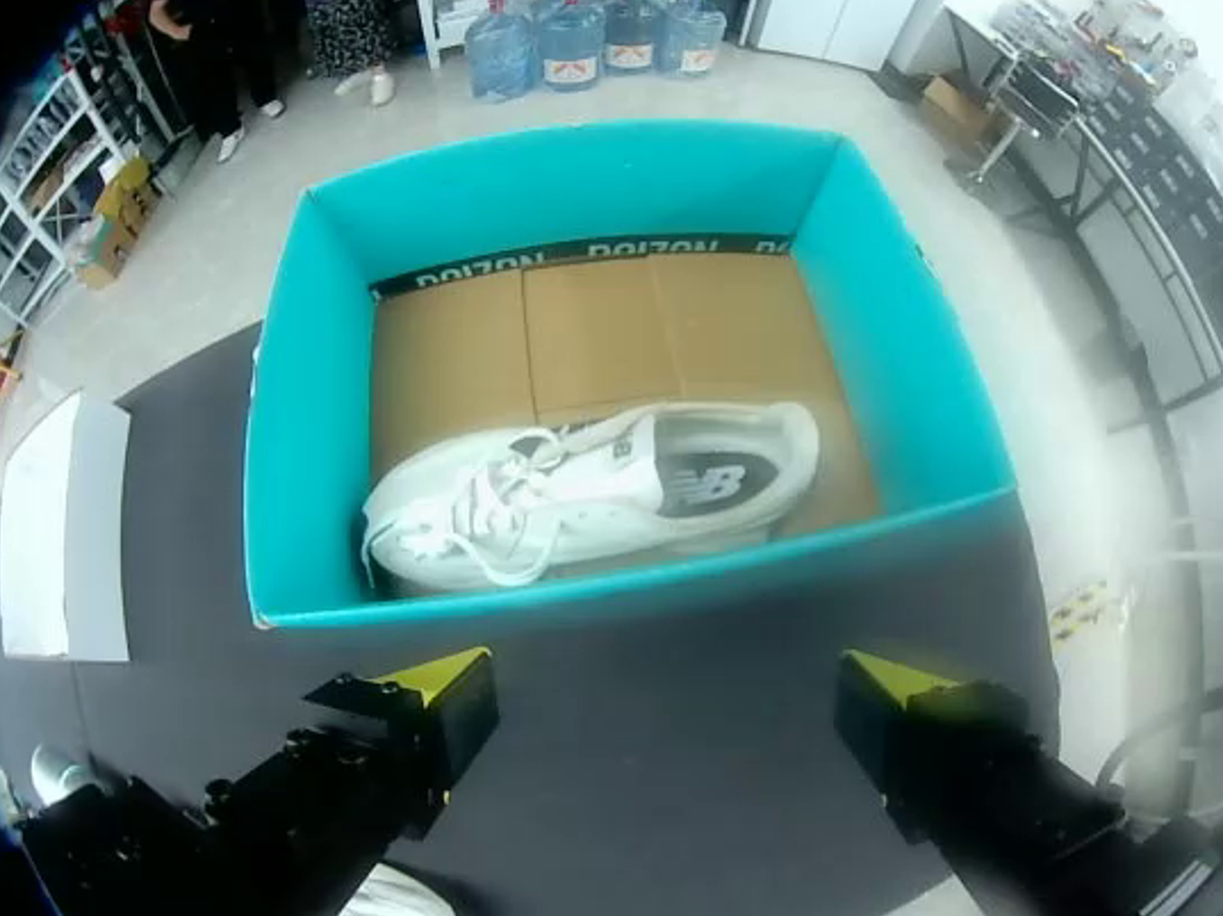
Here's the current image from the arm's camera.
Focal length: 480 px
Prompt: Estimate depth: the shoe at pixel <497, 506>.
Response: Somewhere near 25.3 cm.

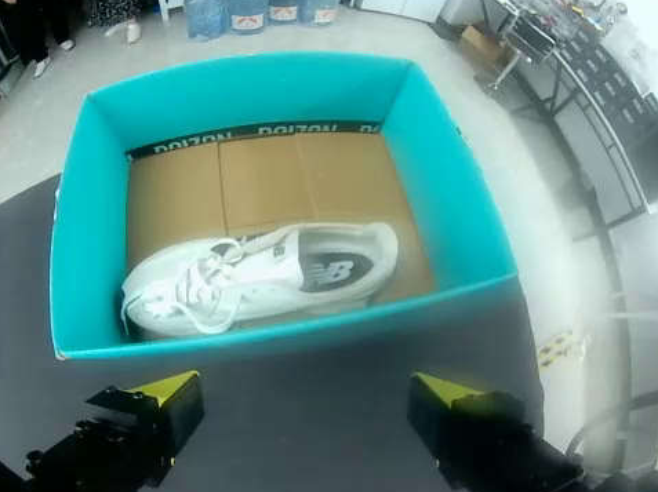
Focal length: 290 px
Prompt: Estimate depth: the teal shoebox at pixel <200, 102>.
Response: Somewhere near 29.4 cm.

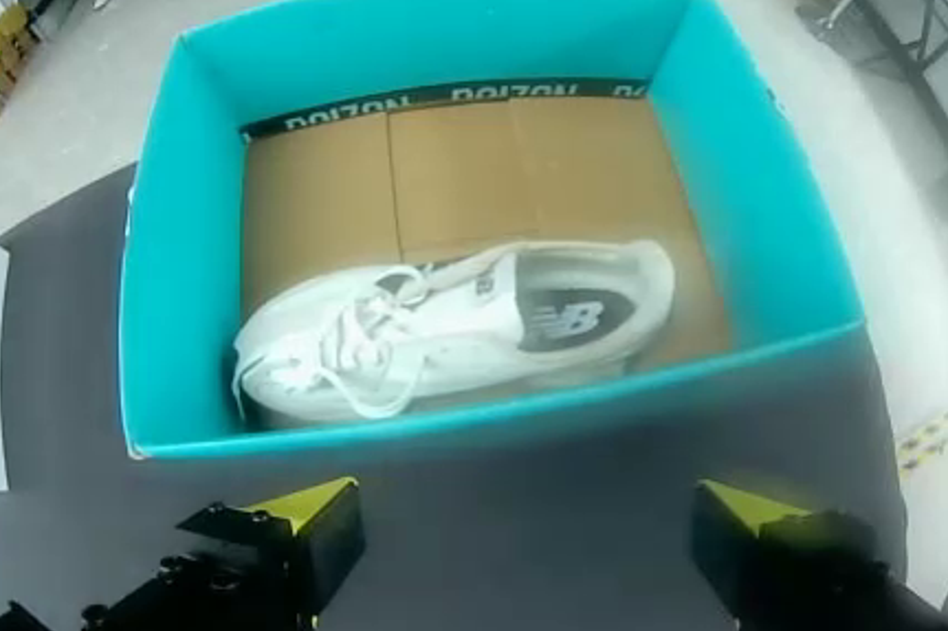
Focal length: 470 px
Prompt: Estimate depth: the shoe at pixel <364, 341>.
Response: Somewhere near 25.3 cm.

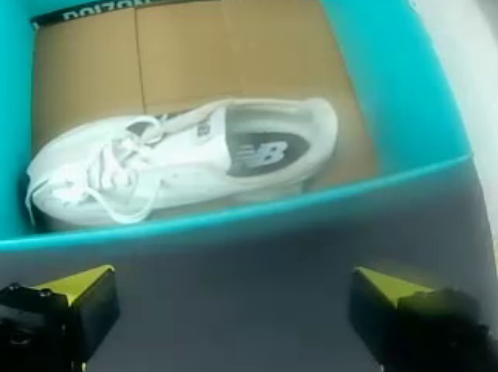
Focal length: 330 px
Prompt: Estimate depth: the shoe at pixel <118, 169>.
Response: Somewhere near 25.2 cm.

